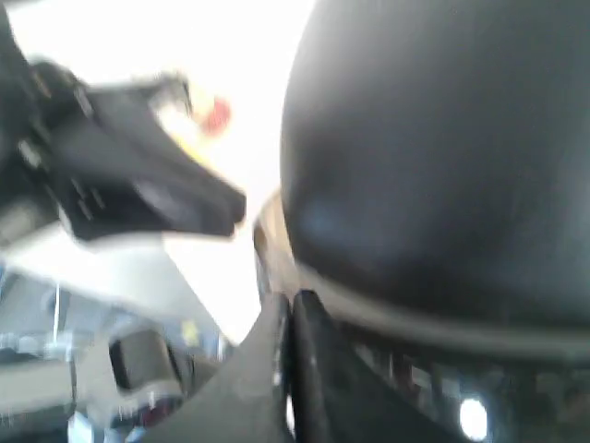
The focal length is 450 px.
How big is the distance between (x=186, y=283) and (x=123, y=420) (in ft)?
1.49

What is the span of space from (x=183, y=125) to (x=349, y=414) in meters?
0.75

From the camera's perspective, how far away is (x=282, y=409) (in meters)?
0.07

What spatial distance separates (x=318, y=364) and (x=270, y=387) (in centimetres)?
1.1

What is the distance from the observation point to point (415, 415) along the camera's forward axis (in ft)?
0.22

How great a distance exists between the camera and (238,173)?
0.73 metres

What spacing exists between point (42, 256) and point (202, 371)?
379 millimetres

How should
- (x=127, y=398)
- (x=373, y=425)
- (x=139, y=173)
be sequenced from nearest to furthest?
(x=373, y=425) → (x=139, y=173) → (x=127, y=398)

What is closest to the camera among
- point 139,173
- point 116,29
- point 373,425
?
point 373,425

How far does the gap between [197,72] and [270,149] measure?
0.665ft

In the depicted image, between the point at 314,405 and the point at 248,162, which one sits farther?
the point at 248,162

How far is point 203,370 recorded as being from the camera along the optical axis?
1.728 feet

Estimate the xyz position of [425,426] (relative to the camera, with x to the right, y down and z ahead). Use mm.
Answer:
(18, 28, 64)

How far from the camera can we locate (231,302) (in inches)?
26.12

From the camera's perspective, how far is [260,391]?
7.4 centimetres

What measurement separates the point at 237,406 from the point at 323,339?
1.05 inches

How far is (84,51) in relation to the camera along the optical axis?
677 millimetres

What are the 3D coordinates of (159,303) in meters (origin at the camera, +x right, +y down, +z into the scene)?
(-0.262, 0.157, 0.890)

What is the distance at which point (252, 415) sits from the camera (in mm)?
66

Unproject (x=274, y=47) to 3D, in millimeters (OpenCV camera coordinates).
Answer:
(-37, -317, 818)

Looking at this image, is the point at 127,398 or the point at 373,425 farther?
the point at 127,398

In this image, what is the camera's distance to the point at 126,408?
45.6 centimetres

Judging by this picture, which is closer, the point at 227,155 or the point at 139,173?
the point at 139,173
